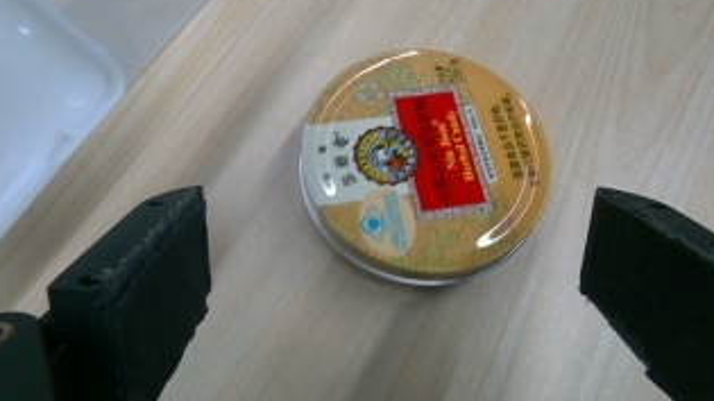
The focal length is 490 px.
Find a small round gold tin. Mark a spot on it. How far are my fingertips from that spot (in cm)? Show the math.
Where the fingertips would meet: at (395, 216), depth ≈ 11.4 cm
Small round gold tin: at (425, 161), depth ≈ 13.6 cm
Ahead = object depth − fingertip depth = 13.6 − 11.4 = 2.2 cm
Right of the fingertips ≈ 1.0 cm
Down from the fingertips ≈ -1.4 cm
Straight-line distance = √(ahead² + right² + down²) = √(2.2² + 1.0² + (-1.4)²) = 2.8 cm
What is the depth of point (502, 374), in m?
0.139
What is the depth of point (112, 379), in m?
0.064
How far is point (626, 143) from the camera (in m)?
0.170
